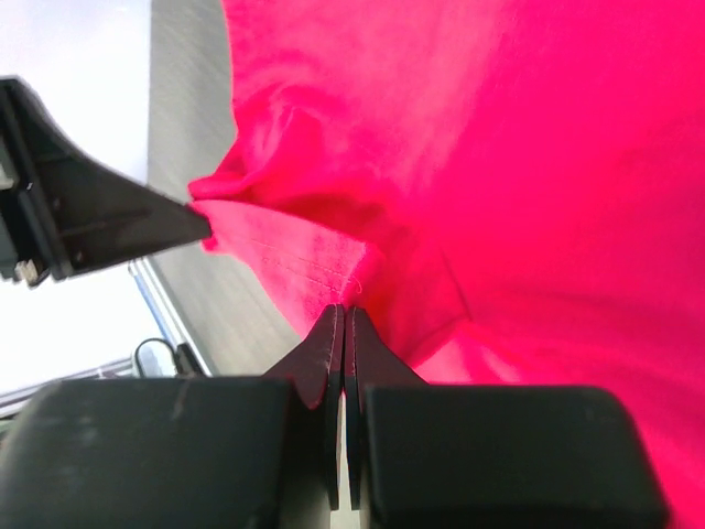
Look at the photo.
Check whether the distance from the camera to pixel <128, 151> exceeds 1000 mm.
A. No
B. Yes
A
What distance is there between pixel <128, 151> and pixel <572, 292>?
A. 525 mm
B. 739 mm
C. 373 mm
A
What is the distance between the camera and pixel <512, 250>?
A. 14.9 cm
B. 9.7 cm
A
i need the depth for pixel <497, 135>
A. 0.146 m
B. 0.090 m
A
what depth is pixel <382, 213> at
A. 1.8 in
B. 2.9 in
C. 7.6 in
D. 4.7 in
C
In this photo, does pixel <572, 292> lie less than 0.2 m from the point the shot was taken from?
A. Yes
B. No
A
